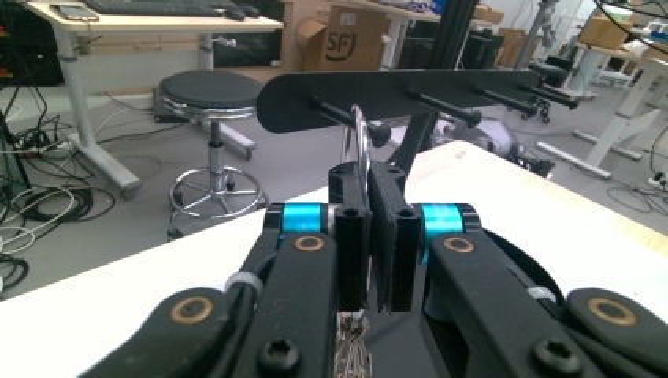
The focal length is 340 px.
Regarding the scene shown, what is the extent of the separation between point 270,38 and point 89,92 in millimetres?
1489

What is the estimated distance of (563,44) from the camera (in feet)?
12.083

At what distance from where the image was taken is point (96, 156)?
1.379 m

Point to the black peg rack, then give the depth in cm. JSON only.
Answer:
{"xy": [408, 96], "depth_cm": 18.3}

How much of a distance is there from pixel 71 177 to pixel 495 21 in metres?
2.587

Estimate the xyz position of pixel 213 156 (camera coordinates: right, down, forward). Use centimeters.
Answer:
(-40.4, -10.8, 114.3)

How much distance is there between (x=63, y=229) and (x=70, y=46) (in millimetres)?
656

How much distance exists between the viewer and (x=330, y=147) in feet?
6.434

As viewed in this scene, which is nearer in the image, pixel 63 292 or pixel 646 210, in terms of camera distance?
pixel 63 292

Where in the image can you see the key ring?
(358, 137)

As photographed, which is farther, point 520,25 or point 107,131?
point 520,25

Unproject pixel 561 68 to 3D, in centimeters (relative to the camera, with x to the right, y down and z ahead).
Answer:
(246.8, -130.8, 368.1)

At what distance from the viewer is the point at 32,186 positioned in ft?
4.037

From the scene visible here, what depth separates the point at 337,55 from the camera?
7.804 ft

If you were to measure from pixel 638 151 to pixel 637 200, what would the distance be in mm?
938

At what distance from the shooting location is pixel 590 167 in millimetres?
2211

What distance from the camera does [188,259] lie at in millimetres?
315

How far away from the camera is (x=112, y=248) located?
108.9 cm

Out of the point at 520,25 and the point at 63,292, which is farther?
the point at 520,25
